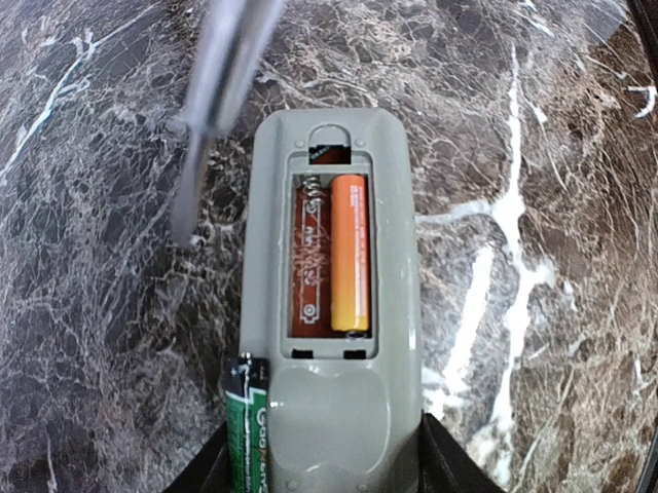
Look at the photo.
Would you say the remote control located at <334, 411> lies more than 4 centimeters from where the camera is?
yes
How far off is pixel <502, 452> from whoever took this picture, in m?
about 0.096 meters
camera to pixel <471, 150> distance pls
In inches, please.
about 4.9 inches
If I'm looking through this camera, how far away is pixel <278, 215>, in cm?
about 9.5 centimeters
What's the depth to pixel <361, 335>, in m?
about 0.086 meters
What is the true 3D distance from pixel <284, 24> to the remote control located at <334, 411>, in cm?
about 16.0 centimeters
